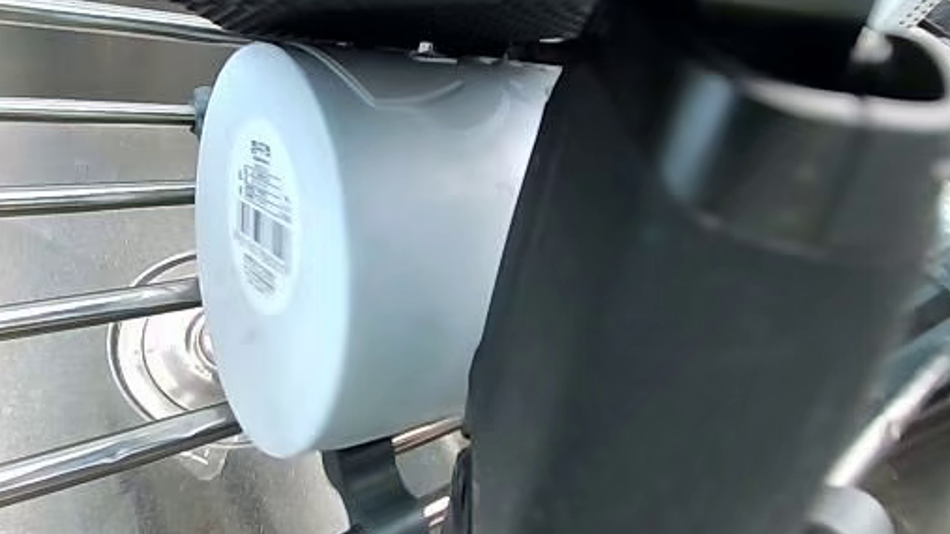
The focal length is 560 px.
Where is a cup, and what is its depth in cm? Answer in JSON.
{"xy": [375, 280], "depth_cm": 7.4}
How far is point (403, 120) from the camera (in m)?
0.076
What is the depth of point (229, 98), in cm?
9.1
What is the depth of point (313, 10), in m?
0.070
